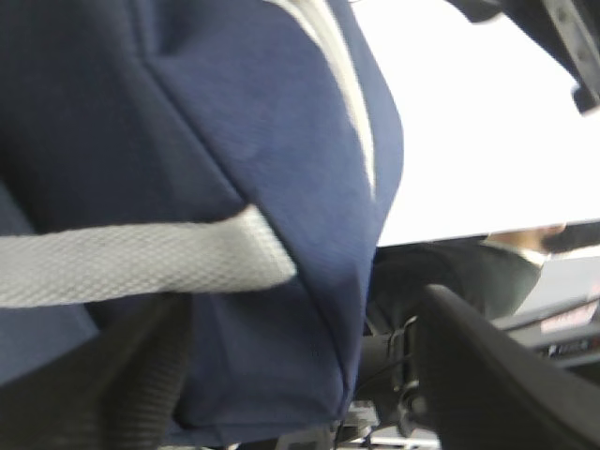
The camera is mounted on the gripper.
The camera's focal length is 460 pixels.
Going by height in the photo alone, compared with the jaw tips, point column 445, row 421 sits lower.
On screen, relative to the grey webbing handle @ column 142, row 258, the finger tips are lower.
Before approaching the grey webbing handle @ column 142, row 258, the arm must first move 3.7 cm left and 2.9 cm up.
